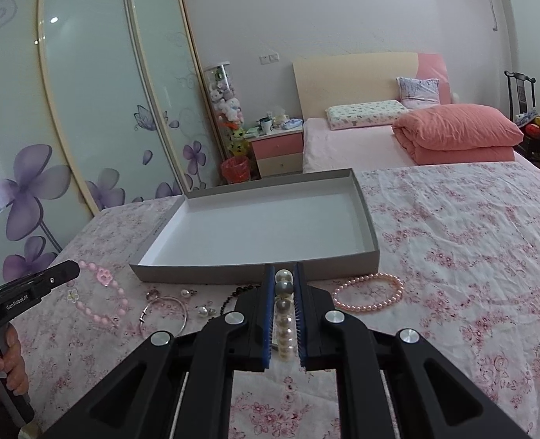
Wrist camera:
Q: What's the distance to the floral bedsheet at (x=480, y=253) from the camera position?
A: approximately 0.7 ft
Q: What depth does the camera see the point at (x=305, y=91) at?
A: approximately 6.3 ft
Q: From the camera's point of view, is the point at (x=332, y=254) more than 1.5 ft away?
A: no
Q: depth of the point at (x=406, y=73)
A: approximately 5.3 ft
